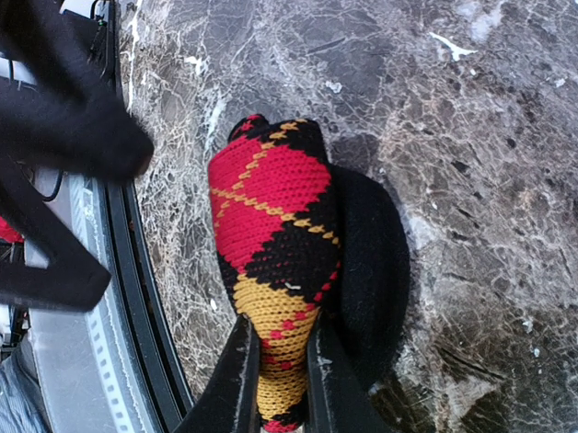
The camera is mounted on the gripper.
What depth does the camera see point x=174, y=77 at? Use centimetres. Answer: 17.9 centimeters
How far is point x=463, y=336 to point x=371, y=203? Use centimetres. Answer: 4.7 centimeters
please estimate depth for point x=349, y=82
Use centimetres. Answer: 10.6 centimeters
